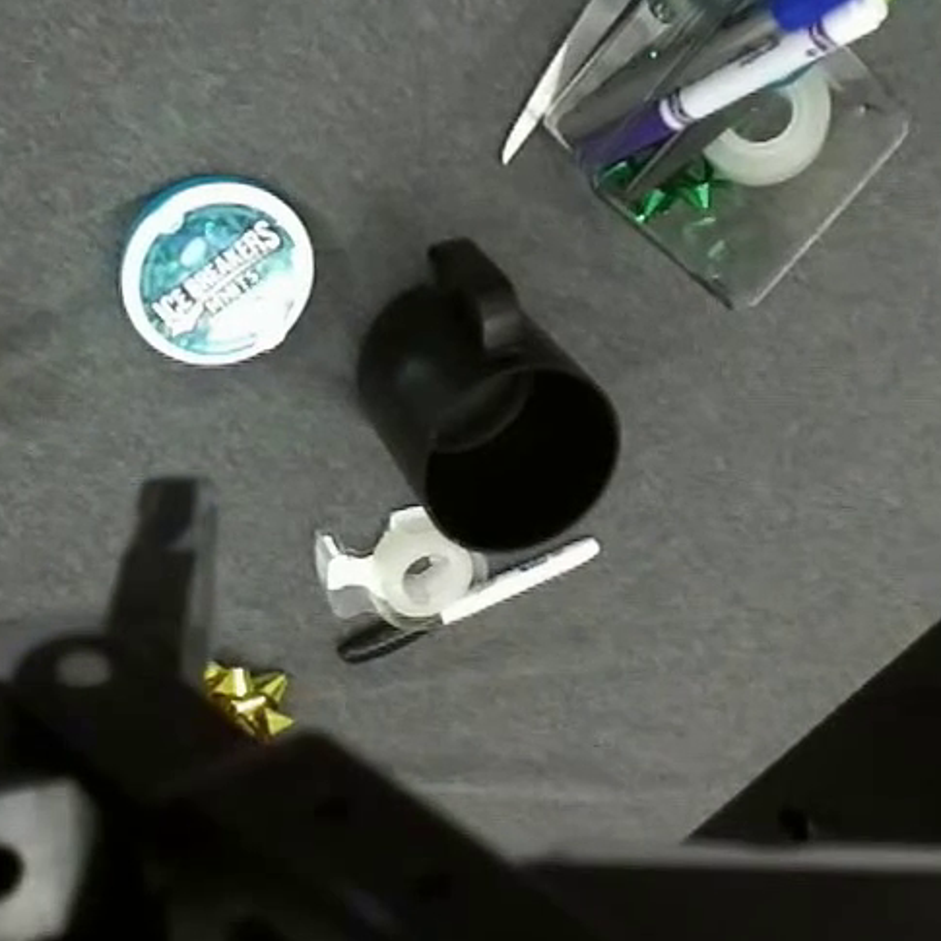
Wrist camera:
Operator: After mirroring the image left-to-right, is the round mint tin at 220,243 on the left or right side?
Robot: right
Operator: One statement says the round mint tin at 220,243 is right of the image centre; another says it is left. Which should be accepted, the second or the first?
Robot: the second
